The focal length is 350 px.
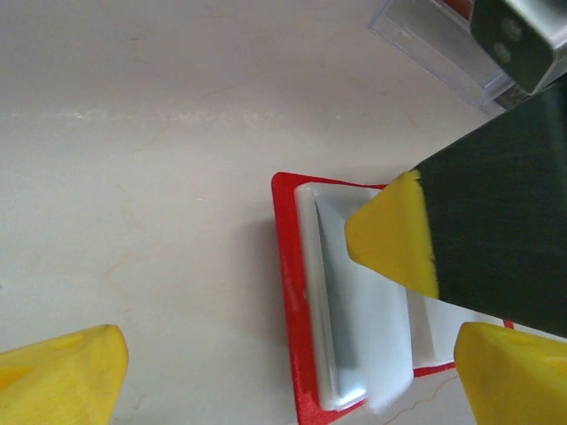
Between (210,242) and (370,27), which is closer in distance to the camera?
(210,242)

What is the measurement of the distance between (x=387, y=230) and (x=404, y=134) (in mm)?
144

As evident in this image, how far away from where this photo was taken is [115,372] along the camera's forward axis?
9.0 cm

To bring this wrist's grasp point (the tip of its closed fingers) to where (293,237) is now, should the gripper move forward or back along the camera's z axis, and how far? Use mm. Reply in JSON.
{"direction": "forward", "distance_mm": 57}

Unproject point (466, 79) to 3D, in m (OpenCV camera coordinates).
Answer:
(0.135, -0.098, 0.255)

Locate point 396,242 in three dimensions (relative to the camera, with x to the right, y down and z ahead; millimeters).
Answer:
(31, 8, 96)

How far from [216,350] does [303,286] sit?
0.051m

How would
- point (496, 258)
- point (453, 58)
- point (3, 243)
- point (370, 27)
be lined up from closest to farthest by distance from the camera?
point (496, 258) → point (3, 243) → point (370, 27) → point (453, 58)

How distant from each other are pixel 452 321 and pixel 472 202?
5.02 inches

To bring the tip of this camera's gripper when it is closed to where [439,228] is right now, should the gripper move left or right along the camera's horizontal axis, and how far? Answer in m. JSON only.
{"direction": "right", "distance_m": 0.038}

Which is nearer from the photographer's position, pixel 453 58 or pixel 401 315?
pixel 401 315

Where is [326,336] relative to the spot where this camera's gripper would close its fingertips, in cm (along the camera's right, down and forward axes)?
(1.6, 1.7, 5.0)

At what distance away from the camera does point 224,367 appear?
158 mm

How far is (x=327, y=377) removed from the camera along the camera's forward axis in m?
0.141

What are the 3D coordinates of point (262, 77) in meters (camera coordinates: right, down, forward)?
(-0.012, -0.077, 0.198)

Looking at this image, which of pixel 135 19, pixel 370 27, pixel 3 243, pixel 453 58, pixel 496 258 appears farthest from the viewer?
pixel 453 58

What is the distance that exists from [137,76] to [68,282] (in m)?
0.103

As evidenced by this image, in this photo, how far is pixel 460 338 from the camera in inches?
3.60

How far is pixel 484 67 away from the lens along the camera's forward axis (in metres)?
0.265

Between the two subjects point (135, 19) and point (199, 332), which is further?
point (135, 19)

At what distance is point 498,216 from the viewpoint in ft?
0.266

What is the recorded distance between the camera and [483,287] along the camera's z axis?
0.269 ft

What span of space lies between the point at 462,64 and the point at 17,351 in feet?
0.981

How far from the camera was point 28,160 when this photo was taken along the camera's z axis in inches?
5.89

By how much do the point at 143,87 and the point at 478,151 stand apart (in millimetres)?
156

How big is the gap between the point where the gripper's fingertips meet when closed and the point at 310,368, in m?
0.058

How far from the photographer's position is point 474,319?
0.628 feet
